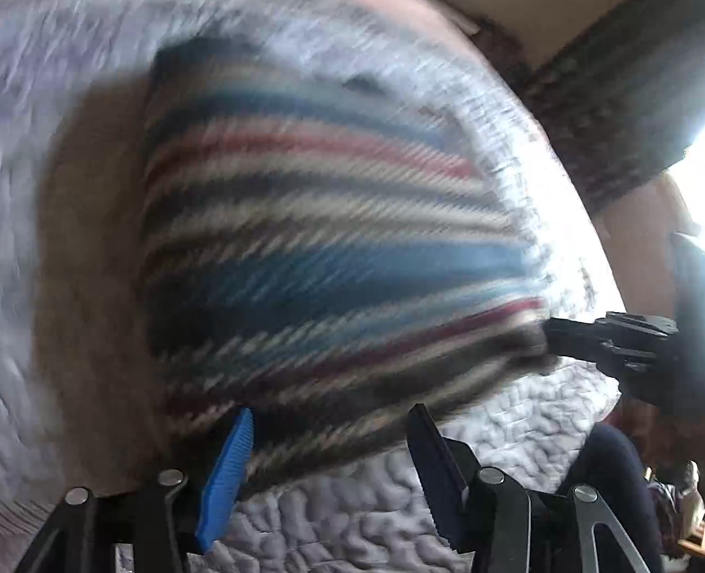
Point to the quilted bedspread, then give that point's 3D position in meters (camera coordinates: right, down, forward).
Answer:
[358, 545], at (0.005, 0.135, 0.138)

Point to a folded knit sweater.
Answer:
[318, 257]

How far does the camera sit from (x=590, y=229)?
23.53 inches

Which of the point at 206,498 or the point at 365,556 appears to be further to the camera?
the point at 365,556

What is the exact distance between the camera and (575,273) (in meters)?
0.429

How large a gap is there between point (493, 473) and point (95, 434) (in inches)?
5.72

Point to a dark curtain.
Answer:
(633, 113)

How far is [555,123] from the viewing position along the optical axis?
1868 millimetres

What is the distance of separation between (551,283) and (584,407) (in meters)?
0.153

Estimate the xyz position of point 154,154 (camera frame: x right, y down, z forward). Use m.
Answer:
(-0.085, -0.061, 0.121)

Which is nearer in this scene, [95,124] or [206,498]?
[206,498]

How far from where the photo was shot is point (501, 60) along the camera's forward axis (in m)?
1.661

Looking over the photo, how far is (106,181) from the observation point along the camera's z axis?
137mm

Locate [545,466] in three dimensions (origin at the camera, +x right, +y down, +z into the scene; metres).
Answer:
(0.179, 0.156, 0.234)

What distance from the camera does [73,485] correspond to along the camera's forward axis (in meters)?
0.083

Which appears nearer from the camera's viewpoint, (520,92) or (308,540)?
(308,540)

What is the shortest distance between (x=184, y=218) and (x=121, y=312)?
56 mm

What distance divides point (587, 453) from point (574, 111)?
7.912ft

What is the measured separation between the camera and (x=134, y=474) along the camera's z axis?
0.101m

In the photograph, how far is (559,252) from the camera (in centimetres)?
41.4
